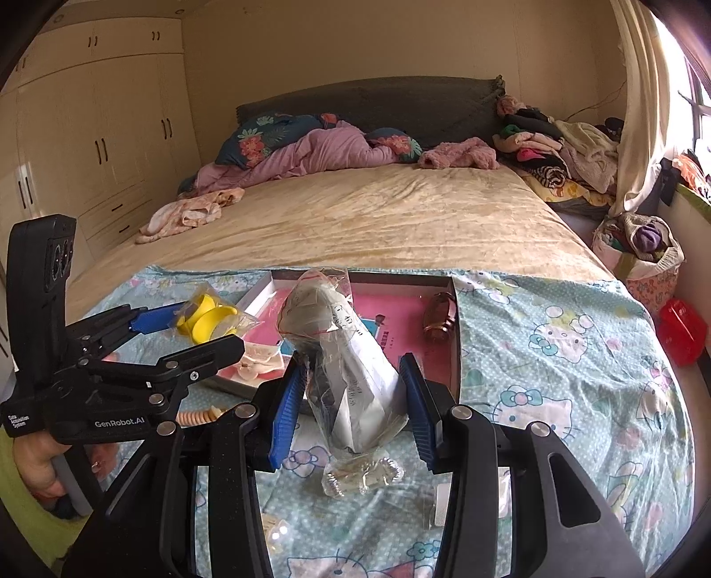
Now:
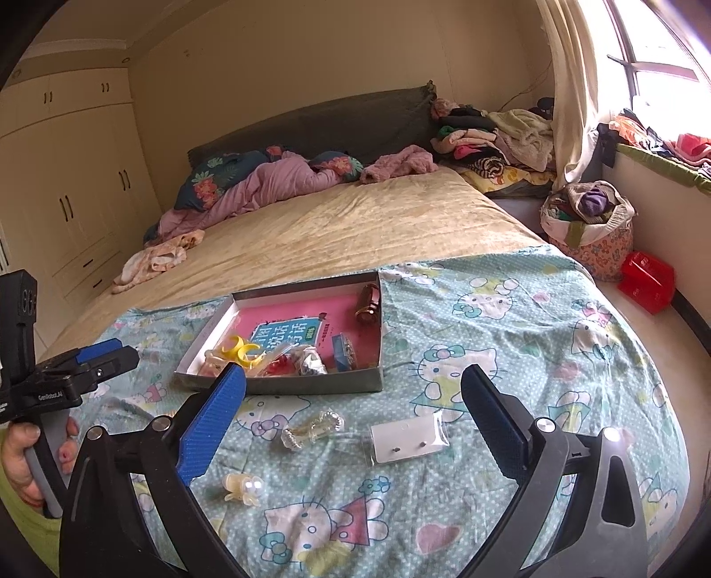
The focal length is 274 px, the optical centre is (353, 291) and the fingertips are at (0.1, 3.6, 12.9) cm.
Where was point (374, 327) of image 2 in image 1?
[443, 347]
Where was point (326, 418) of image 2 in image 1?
[382, 465]
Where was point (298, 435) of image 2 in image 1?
[345, 482]
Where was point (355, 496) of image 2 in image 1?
[402, 559]
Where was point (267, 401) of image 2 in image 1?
[305, 424]
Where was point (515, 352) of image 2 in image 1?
[588, 407]
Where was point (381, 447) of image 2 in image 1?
[444, 508]
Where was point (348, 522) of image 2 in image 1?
out of view
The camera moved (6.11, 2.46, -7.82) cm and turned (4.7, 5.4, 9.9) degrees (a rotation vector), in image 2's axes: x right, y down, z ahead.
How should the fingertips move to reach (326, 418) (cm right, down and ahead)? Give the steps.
Match in image 1: (382, 465)
Lens distortion: too large to triangulate
Depth ≈ 26.5 cm
Right of the camera ≈ -2.8 cm
Down from the camera ≈ 13.3 cm
From the fingertips = (right, down, depth) - fingertips = (-2.8, 13.3, 26.5) - (0.1, 3.6, 12.9) = (-2.9, 9.7, 13.6) cm
Would the fingertips close on that exact spot? no
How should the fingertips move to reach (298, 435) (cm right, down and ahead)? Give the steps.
Match in image 1: (345, 482)
Lens distortion: too large to triangulate
Depth ≈ 25.0 cm
Right of the camera ≈ -5.6 cm
Down from the camera ≈ 14.7 cm
From the fingertips = (right, down, depth) - fingertips = (-5.6, 14.7, 25.0) - (0.1, 3.6, 12.9) = (-5.7, 11.1, 12.1) cm
Would the fingertips close on that exact spot? no
